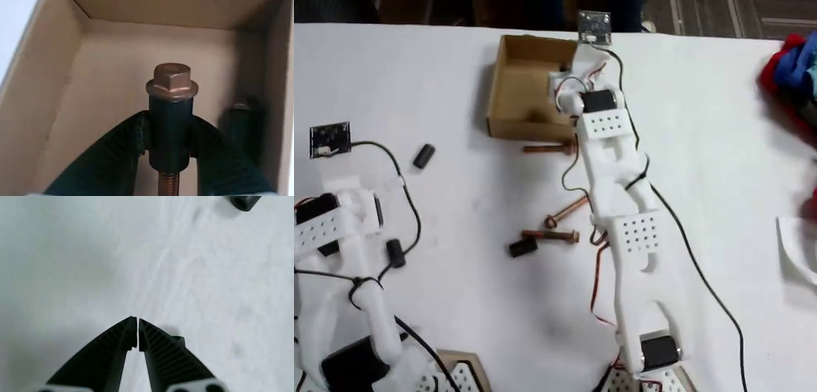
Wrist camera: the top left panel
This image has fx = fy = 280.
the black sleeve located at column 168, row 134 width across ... 1.9 cm
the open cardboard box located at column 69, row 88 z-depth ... 20.9 cm
